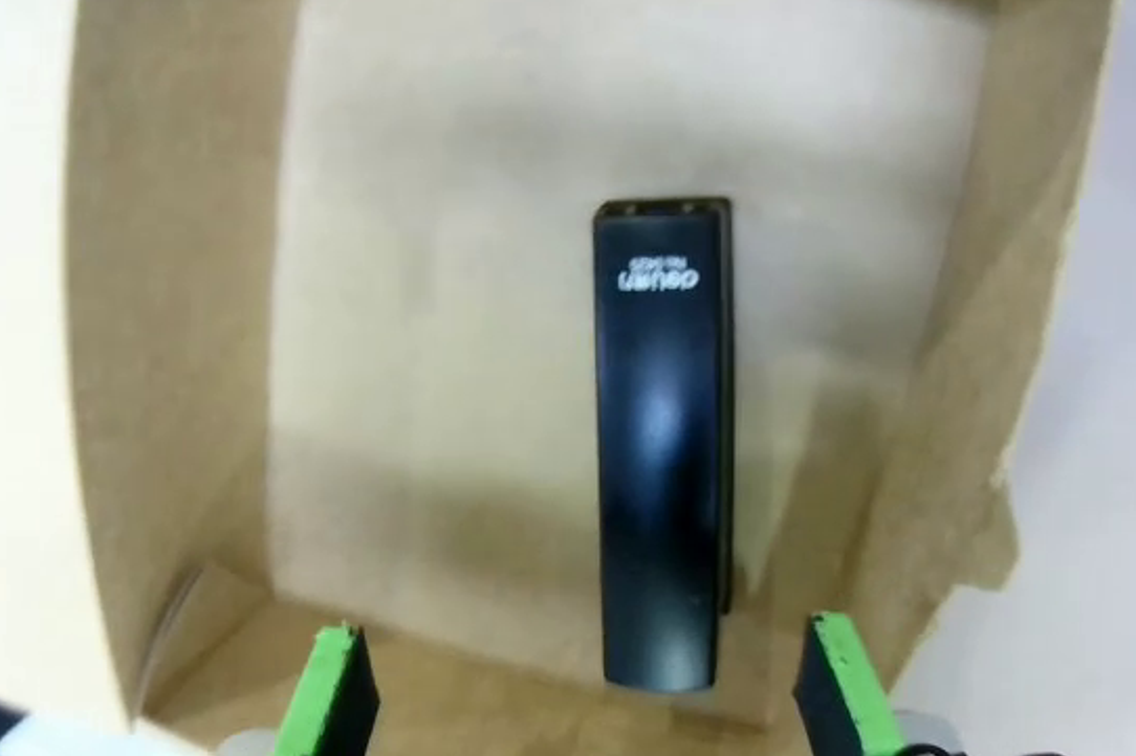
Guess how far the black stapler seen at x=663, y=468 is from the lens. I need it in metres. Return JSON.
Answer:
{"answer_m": 0.169}
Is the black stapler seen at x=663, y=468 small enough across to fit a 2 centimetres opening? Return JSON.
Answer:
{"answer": false}
